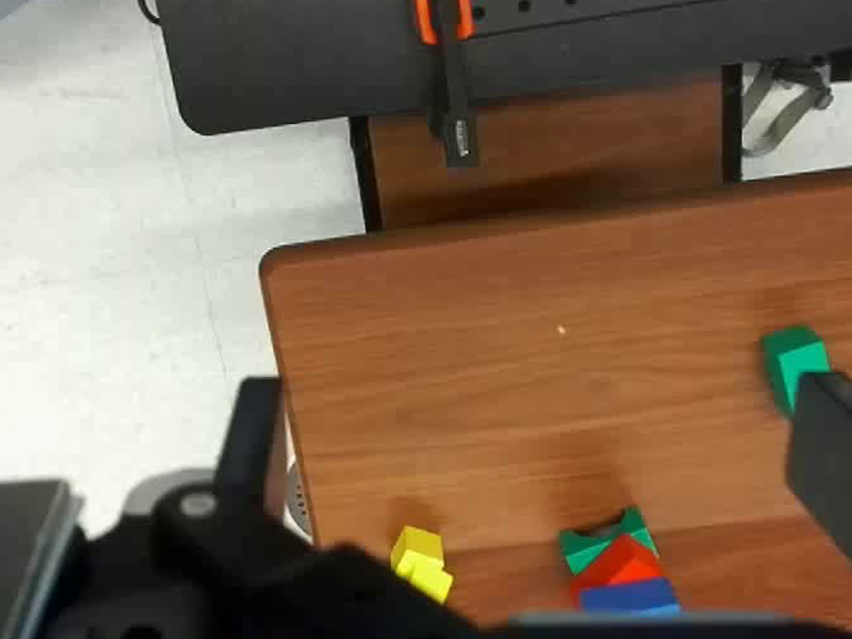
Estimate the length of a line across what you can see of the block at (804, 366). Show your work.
Physical size ~ 3.9 cm
Opposite edges: (768, 378), (827, 359)
Size in pixels = sqrt((827 - 768)**2 + (378 - 359)**2) = 62 px
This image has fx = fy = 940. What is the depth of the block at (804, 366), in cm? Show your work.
Depth = focal length * physical size / size in pixels = 940 * 3.9 / 62 = 59.1 cm
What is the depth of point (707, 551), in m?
0.711
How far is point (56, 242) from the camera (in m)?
1.471
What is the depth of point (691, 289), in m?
0.615
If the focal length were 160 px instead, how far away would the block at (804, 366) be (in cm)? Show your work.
Depth = focal length * physical size / size in pixels = 160 * 3.9 / 62 = 10.1 cm
